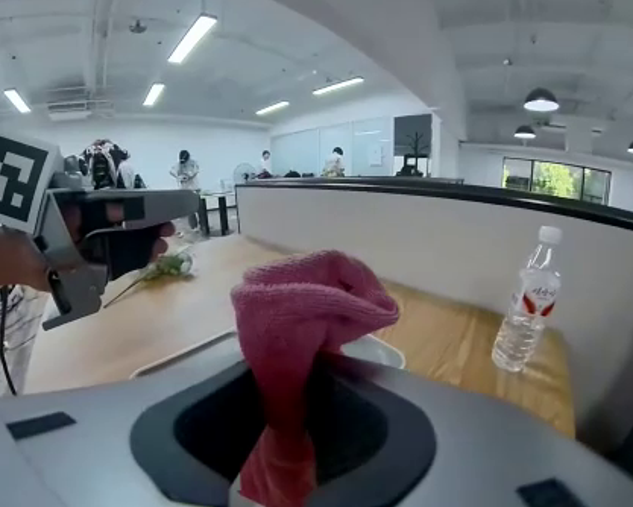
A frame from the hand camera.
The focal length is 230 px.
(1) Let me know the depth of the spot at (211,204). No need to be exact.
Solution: ~4.6m.
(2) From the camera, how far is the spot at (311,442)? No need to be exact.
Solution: ~0.1m.
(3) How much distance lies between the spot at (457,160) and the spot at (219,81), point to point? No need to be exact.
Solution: ~5.7m.
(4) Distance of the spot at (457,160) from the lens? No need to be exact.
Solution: ~4.7m.
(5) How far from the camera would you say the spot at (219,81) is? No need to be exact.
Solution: ~4.0m.
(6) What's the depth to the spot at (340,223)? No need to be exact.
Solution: ~0.7m.
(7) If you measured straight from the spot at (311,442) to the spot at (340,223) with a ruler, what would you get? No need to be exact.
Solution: ~0.6m.
